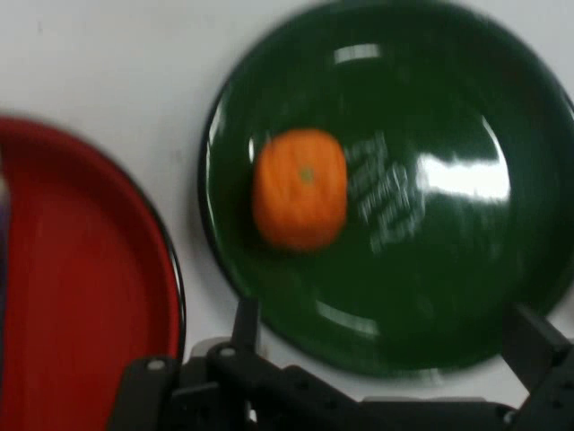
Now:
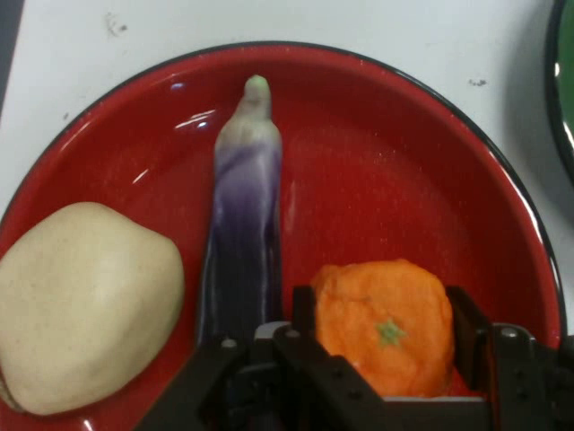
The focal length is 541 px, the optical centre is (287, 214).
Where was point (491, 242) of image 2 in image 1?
[156, 274]
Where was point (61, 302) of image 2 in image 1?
out of view
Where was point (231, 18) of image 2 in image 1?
out of view
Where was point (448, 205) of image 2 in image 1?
[135, 244]
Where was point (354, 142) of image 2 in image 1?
[72, 192]
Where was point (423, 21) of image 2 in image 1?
[142, 100]
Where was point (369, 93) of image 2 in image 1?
[75, 157]
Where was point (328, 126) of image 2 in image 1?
[52, 178]
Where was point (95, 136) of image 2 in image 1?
out of view
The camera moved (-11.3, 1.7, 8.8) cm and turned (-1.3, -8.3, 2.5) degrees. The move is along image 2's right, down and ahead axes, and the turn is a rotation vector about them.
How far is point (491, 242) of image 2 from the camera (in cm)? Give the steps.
Same point in image 1: (156, 274)
Lens distortion: small
With the camera's turn undone = (156, 274) rotated by (1.3, 8.3, -2.5) degrees = (239, 264)
Shift in x = 239 - 491 = -252 px
Pixels from centre = 239 - 287 = -48 px
Depth = (focal length * move right - pixels from centre * move ahead) / shift = (541 * (-11.3) - (-48) * 8.8) / (-252) = (-6113.3 - (-422.4)) / (-252) = -5690.9 / (-252) = 22.6 cm
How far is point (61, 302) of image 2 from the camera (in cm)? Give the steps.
Same point in image 1: out of view, so can't triangulate
Depth by eye ≈ 20.2 cm
